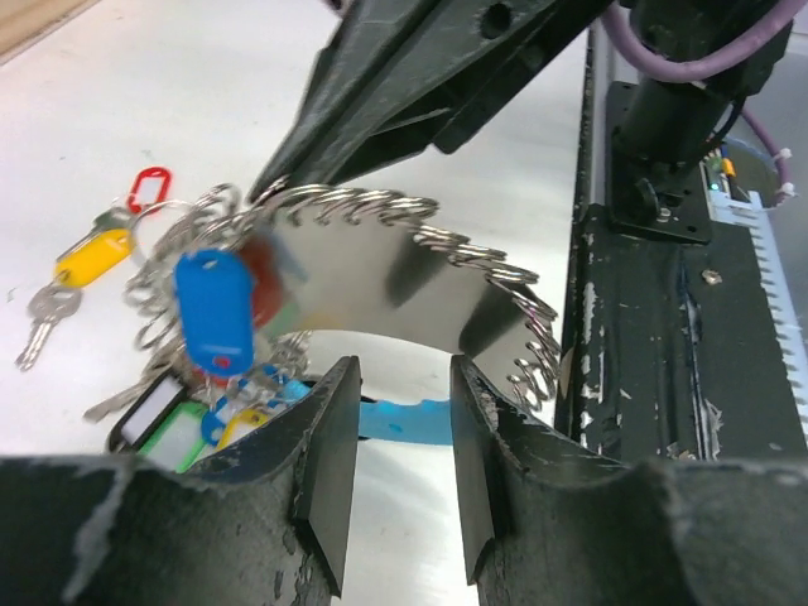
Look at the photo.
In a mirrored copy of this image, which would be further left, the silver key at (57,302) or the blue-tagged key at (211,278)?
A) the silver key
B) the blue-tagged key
B

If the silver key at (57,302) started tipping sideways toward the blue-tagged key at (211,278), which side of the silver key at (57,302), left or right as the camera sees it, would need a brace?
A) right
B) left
A

